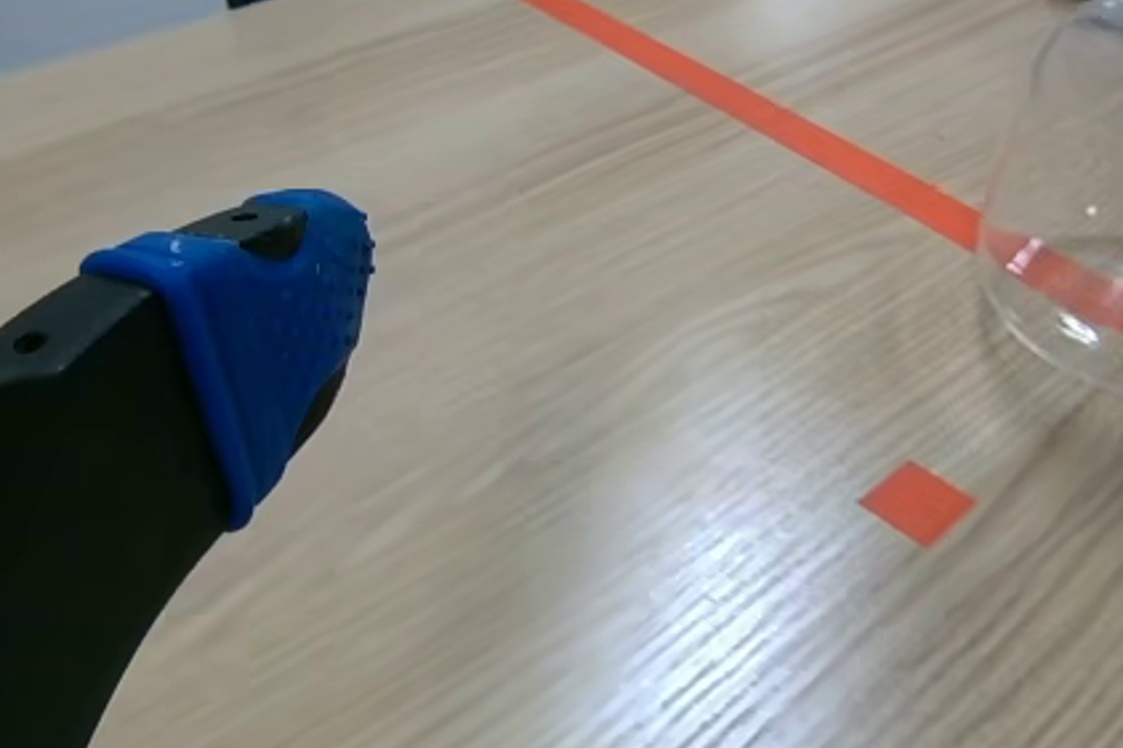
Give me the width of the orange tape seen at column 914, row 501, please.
Around 2.0 cm.
